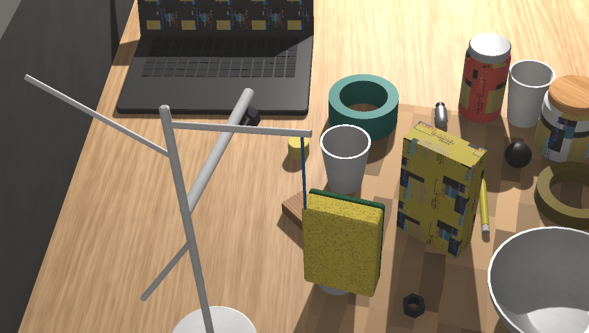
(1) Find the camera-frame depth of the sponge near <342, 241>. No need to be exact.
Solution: 732mm
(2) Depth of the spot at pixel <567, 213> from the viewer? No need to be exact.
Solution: 1064mm
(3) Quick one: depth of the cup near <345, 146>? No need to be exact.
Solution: 1143mm
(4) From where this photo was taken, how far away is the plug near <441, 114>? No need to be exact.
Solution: 1226mm
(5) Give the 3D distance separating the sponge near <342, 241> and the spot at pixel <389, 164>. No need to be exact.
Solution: 462mm
